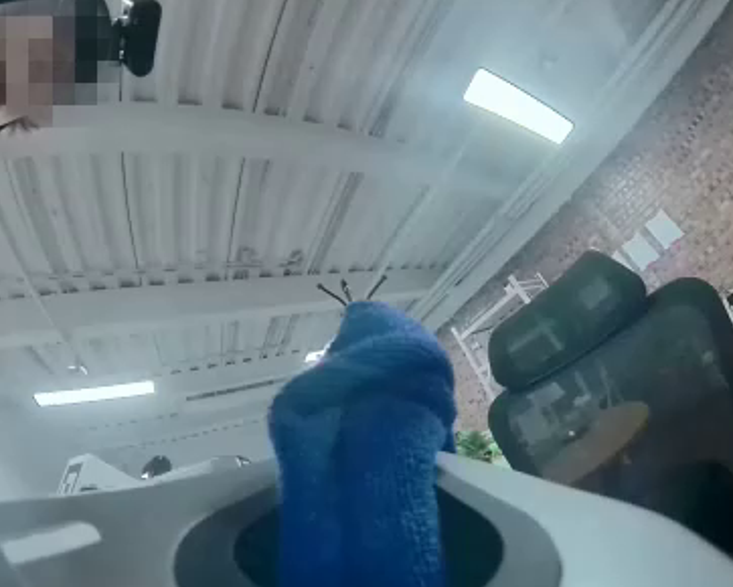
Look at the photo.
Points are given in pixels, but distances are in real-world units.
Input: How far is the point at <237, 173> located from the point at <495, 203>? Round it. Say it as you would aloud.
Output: two hundred eighty centimetres
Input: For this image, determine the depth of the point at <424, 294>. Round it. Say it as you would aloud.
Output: four hundred centimetres
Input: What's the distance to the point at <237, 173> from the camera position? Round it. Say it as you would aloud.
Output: one hundred ninety-five centimetres
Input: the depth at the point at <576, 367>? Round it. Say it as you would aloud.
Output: fifty-three centimetres
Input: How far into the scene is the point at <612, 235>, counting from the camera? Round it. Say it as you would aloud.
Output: two hundred thirty-eight centimetres
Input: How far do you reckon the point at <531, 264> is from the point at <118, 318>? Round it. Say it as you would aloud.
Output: four hundred twelve centimetres
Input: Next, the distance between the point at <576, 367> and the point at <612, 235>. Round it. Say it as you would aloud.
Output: two hundred seventy-three centimetres
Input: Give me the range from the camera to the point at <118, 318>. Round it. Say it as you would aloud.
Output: two hundred nineteen centimetres
